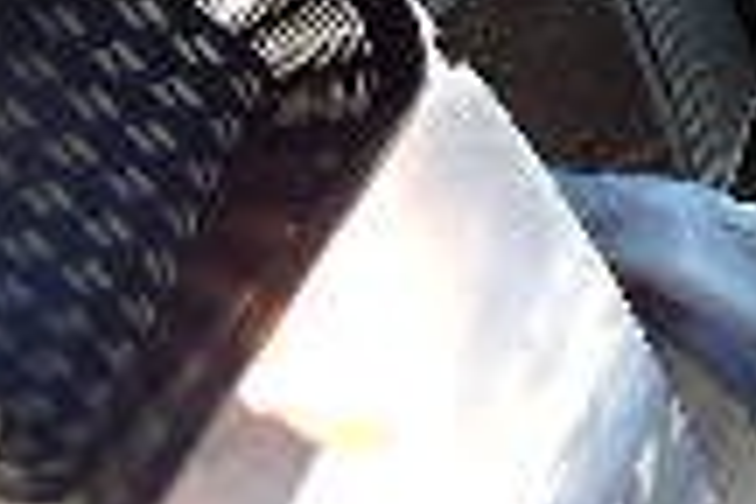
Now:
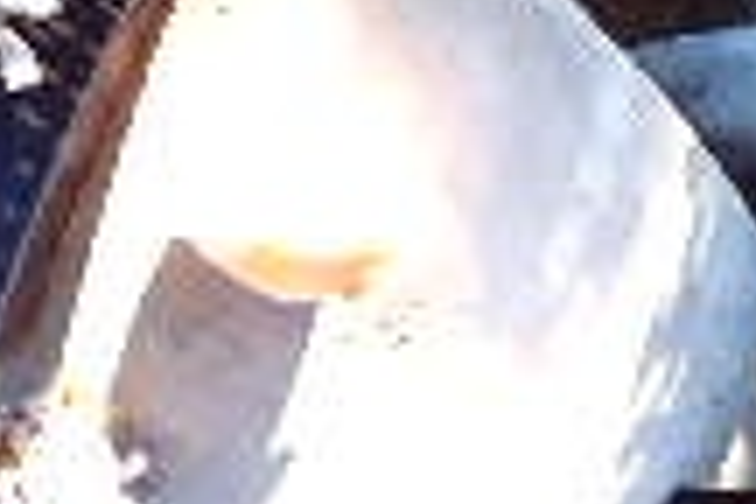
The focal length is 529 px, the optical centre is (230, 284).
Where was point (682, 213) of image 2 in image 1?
[599, 350]
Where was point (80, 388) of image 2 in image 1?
hidden
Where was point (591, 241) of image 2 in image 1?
[530, 375]
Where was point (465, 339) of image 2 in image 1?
[429, 454]
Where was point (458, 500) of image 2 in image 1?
out of view
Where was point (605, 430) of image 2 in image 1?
out of view
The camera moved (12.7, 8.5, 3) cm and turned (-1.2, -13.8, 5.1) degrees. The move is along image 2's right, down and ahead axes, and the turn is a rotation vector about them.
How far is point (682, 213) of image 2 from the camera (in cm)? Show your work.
In image 1: (599, 350)
Lens distortion: too large to triangulate
Estimated depth: about 37.9 cm
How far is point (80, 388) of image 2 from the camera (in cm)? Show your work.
In image 1: hidden, so can't triangulate
Estimated depth: about 36.3 cm
